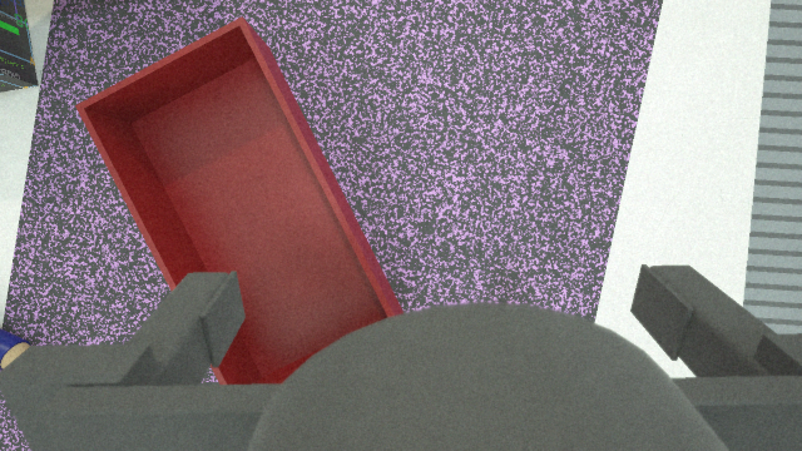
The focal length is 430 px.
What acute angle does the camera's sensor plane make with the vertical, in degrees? 88 deg
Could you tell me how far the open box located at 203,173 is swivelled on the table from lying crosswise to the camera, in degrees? 63 deg
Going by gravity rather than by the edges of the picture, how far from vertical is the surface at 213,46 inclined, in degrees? 1 deg
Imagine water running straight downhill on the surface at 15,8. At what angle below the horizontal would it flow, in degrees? 90 deg
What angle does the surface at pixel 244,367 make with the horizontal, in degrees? 90 deg
